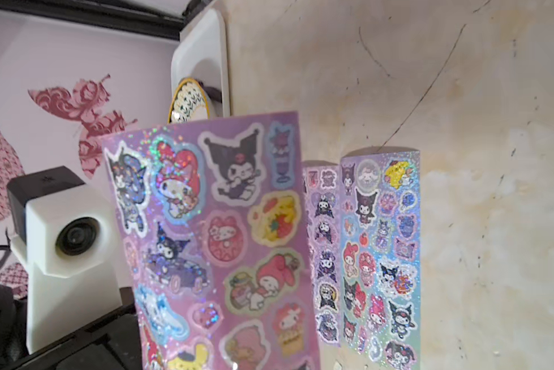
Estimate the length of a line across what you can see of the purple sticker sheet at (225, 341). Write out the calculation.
True size ≈ 6.9 cm
Opposite edges: (143, 351), (315, 331)
Size in the image = sqrt((315 - 143)^2 + (351 - 331)^2) = 173 px
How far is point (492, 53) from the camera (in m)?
0.24
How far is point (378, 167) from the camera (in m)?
0.32
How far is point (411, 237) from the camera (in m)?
0.30
